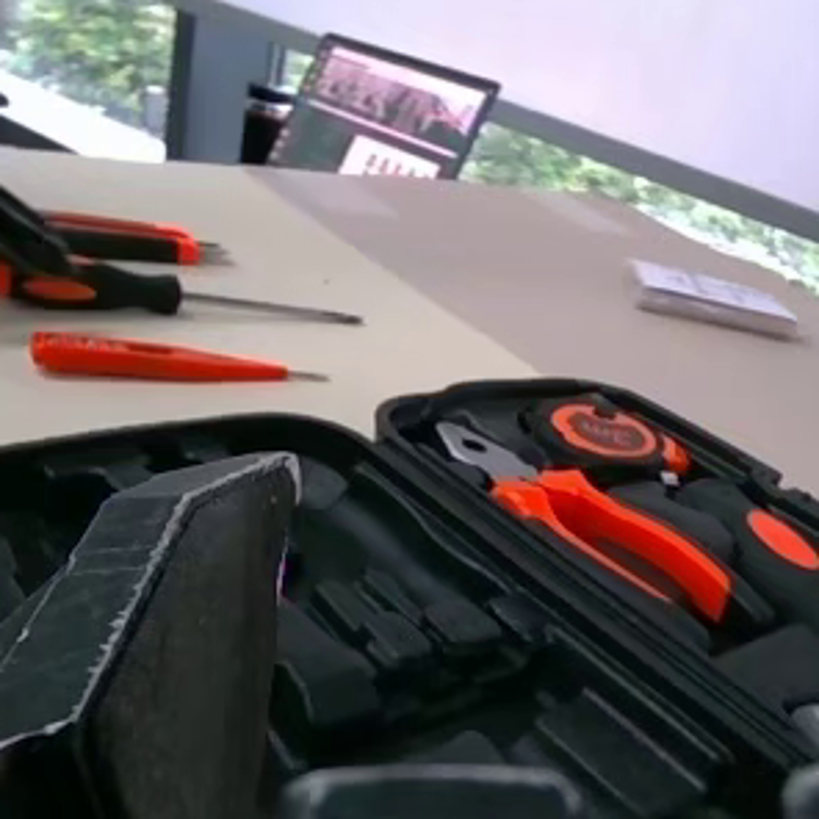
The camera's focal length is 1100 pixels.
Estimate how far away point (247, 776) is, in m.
0.08
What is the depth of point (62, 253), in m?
0.49
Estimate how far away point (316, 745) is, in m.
0.26
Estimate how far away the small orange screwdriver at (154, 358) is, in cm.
46.8
